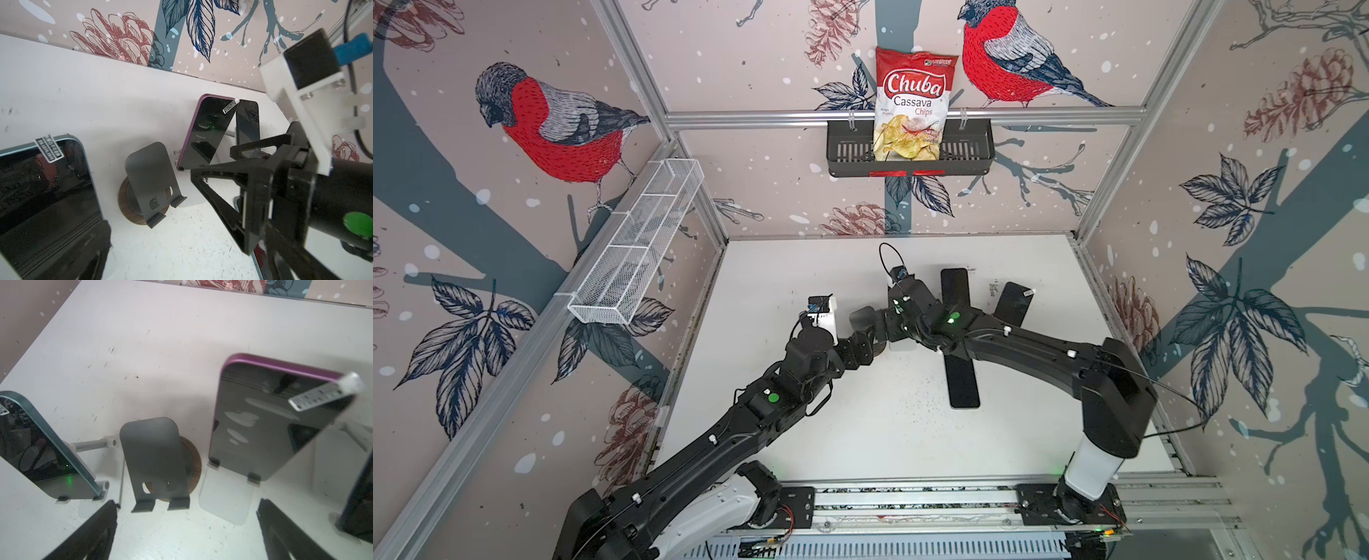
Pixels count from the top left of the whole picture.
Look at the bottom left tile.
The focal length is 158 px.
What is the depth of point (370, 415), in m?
0.235
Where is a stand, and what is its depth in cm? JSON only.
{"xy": [153, 454], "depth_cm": 17.8}
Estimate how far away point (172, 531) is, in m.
0.220
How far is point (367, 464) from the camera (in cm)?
14.5
